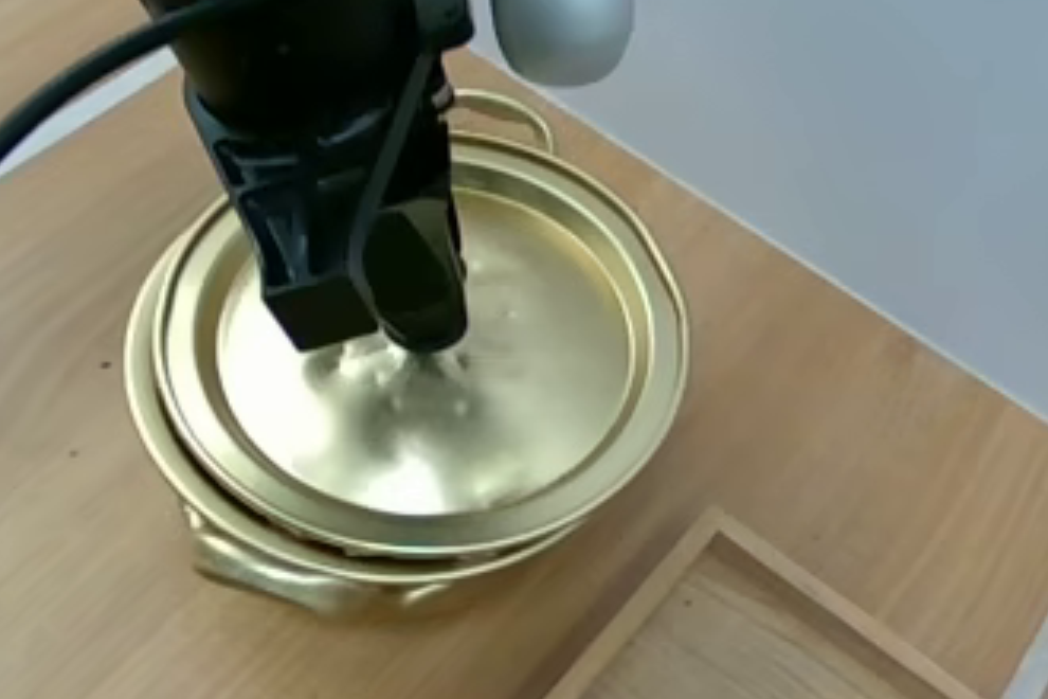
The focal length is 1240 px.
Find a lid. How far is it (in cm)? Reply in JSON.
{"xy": [363, 443], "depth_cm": 37.4}
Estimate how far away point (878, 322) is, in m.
0.531
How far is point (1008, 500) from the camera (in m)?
0.493
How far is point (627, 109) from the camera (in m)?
0.546
